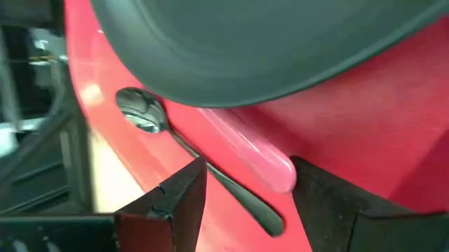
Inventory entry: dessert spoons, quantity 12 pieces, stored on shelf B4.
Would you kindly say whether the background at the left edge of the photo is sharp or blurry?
The background at the left edge is blurry.
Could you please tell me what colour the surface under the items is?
The items are on a bright red surface.
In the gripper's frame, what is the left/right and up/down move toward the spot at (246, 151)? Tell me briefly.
You'd go 0.1 centimetres left and 0.5 centimetres up.
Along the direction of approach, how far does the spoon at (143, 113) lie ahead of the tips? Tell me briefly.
Close to 8.2 centimetres.
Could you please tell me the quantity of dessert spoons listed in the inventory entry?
The entry lists 12 pieces.
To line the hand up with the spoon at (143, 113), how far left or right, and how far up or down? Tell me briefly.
Move 7.9 centimetres left and 0.1 centimetres up.
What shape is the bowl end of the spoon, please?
A rounded oval
